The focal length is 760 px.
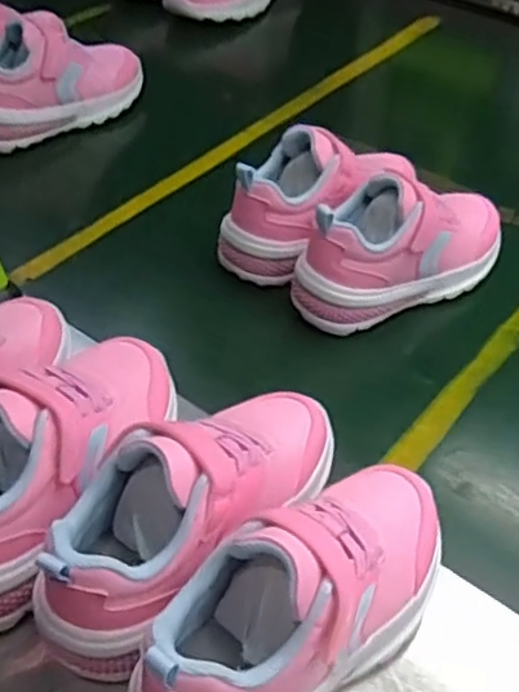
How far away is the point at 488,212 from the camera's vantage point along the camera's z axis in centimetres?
64.8

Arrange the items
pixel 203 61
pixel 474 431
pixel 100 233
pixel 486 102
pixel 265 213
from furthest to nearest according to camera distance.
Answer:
pixel 486 102
pixel 203 61
pixel 100 233
pixel 265 213
pixel 474 431

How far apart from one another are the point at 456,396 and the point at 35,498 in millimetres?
311

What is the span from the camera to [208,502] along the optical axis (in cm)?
35.3

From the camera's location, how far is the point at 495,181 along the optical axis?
116.7 cm

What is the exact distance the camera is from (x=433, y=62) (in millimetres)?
1131

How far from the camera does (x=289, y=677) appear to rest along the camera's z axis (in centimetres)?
31.4

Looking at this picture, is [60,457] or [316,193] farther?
[316,193]

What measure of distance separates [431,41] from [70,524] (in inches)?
38.74

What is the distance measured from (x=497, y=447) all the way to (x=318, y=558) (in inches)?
9.85

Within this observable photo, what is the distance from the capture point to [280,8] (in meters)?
1.07

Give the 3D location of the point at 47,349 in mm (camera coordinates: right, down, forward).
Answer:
(-136, 3, 495)

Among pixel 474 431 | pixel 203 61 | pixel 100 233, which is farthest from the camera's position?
pixel 203 61

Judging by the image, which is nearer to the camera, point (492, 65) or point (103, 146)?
point (103, 146)

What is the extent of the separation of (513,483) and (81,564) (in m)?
0.30

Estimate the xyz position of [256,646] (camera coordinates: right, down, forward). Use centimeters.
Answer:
(-0.2, 13.7, 33.7)

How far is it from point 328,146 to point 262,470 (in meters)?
0.31

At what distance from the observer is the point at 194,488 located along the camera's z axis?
0.35 meters

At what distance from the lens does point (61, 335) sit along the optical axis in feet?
1.67

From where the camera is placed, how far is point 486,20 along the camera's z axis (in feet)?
3.48

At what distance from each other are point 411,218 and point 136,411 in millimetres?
253

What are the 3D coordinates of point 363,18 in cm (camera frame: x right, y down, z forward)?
(15.3, -47.3, 116.4)

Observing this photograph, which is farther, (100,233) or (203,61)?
(203,61)
